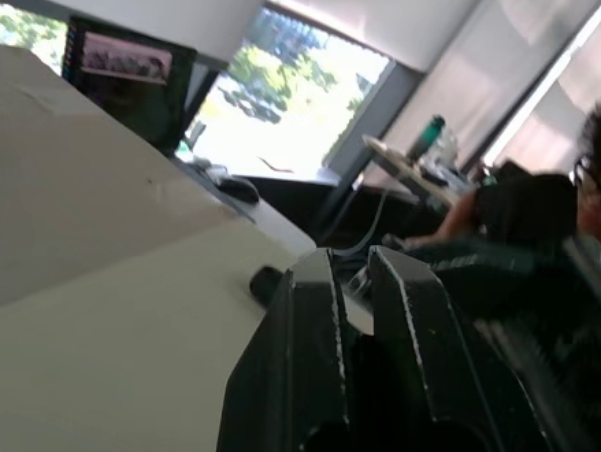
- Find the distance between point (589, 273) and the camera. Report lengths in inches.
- roughly 5.8 inches
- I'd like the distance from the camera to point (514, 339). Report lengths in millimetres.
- roughly 151 millimetres
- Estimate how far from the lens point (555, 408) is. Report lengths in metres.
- roughly 0.139 metres
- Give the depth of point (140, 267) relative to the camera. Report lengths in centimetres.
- roughly 46.6 centimetres
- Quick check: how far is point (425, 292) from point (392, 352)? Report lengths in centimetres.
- roughly 1.1 centimetres
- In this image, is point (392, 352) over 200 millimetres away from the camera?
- no
